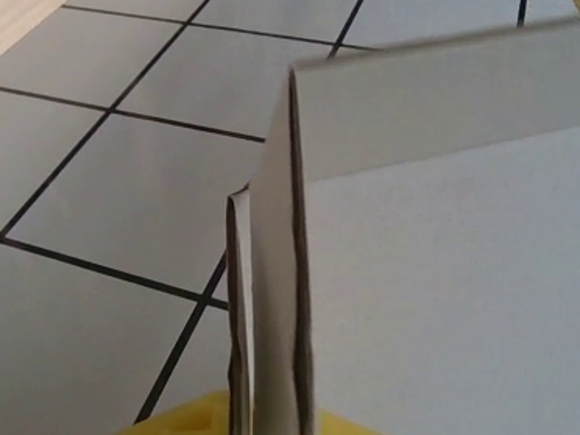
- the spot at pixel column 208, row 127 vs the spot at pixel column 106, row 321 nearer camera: the spot at pixel column 106, row 321
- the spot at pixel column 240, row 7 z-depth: 40.9 cm
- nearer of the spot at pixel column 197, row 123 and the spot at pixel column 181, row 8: the spot at pixel column 197, row 123
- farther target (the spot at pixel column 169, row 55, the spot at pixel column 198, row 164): the spot at pixel column 169, row 55
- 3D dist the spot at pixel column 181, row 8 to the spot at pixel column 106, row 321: 25.3 cm
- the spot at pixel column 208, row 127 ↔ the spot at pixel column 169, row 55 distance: 7.8 cm
